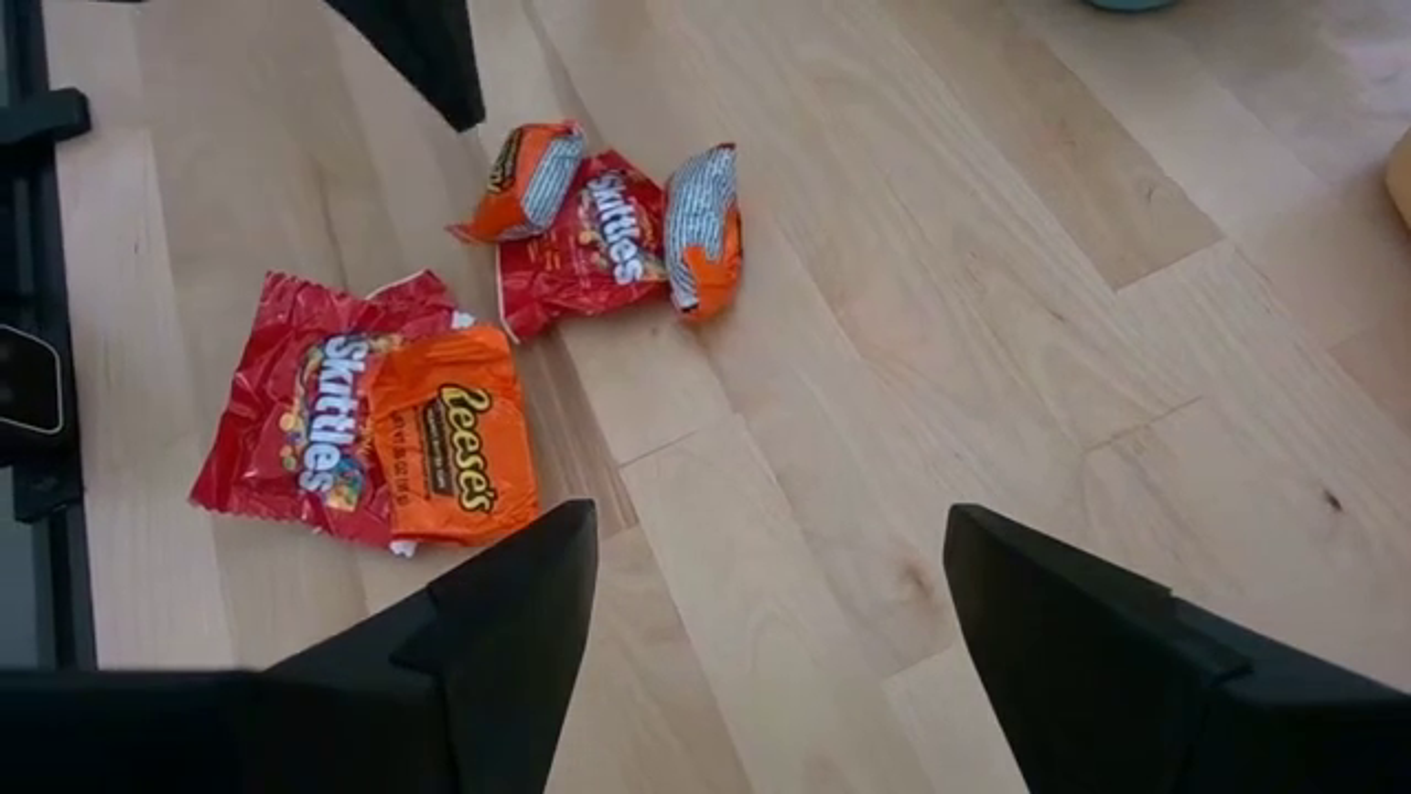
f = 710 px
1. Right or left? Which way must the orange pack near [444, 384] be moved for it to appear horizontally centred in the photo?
right
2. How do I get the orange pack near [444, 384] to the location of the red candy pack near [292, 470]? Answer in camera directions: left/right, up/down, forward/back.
4.9 centimetres left, 2.8 centimetres down and 0.3 centimetres back
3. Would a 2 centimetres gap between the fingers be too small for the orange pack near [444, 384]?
yes
